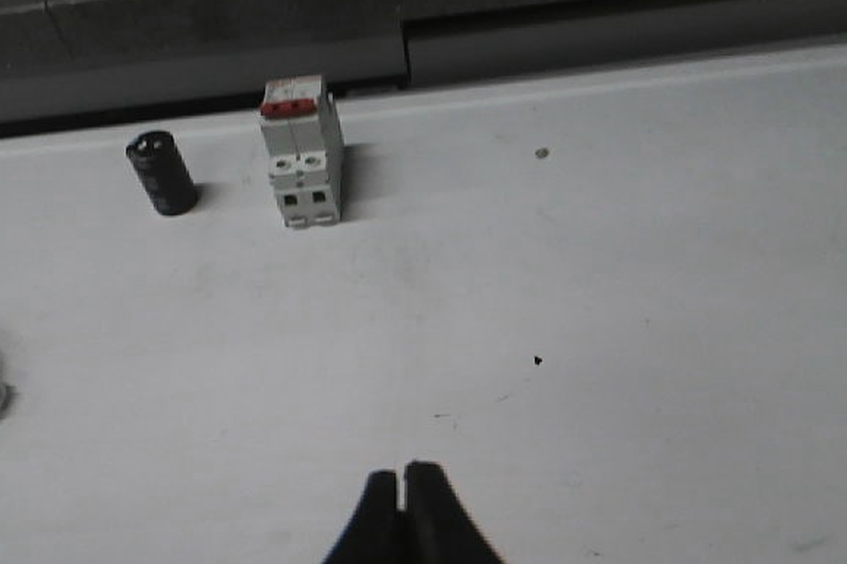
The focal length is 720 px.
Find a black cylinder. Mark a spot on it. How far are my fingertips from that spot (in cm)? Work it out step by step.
Where the fingertips would meet: pixel (418, 525), depth: about 11.7 cm
Black cylinder: pixel (156, 157), depth: about 43.9 cm
Forward = object depth - fingertip depth = 43.9 - 11.7 = 32.2 cm
Right of the fingertips: about -15.0 cm
Down from the fingertips: about -13.5 cm
Total distance = sqrt(forward^2 + right^2 + down^2) = sqrt(32.2^2 + (-15.0)^2 + (-13.5)^2) = 38.0 cm
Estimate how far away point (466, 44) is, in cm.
51.2
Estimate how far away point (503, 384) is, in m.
0.356
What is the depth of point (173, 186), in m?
0.458
